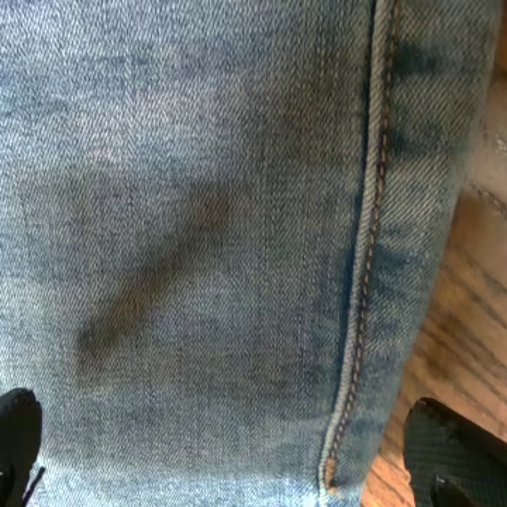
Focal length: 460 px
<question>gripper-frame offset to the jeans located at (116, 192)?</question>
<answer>Left 2.2 centimeters, up 4.2 centimeters and forward 1.9 centimeters.</answer>
